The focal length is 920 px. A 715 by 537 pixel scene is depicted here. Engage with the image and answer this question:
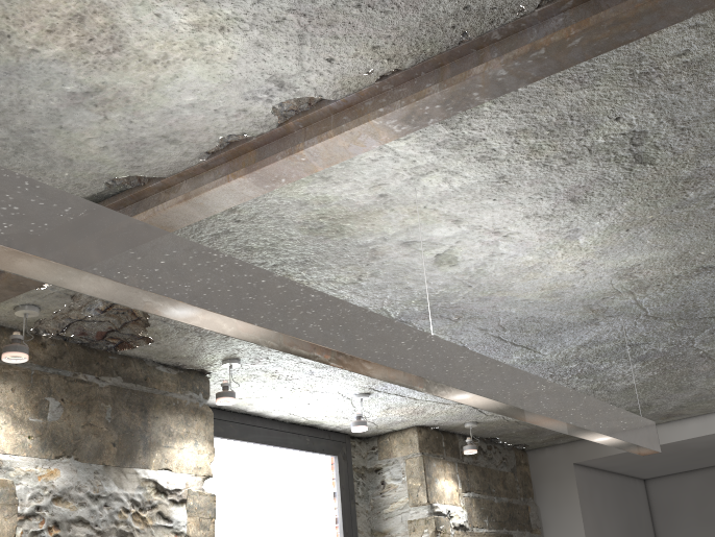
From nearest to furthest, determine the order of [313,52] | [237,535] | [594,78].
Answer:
[313,52] < [594,78] < [237,535]

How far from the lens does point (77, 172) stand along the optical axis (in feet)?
6.96

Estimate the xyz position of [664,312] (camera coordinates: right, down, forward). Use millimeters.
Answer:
(1172, 167, 3480)

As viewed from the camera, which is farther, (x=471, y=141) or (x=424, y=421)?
(x=424, y=421)

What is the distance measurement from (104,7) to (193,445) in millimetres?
2258

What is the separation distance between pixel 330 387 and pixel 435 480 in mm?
1173

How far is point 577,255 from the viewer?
286 centimetres

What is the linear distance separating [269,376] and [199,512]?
64 cm

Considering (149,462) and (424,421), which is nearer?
(149,462)

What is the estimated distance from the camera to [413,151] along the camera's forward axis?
7.05ft

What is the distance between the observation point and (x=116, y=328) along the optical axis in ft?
10.4

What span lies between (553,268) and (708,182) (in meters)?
0.64

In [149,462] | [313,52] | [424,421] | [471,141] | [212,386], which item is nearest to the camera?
[313,52]

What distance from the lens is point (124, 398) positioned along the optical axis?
334 centimetres

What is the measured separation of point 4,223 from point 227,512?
10.3 ft

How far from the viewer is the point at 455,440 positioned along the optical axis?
525cm

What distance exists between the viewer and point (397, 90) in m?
1.87

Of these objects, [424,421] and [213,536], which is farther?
[424,421]

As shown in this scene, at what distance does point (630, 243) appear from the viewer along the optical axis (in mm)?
2799

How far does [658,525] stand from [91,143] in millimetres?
5913

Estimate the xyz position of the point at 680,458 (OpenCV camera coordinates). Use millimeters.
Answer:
(2165, 1274, 6117)

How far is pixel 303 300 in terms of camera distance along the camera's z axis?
1734 millimetres

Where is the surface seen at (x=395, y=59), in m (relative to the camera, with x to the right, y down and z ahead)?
(0.07, -0.41, 1.80)
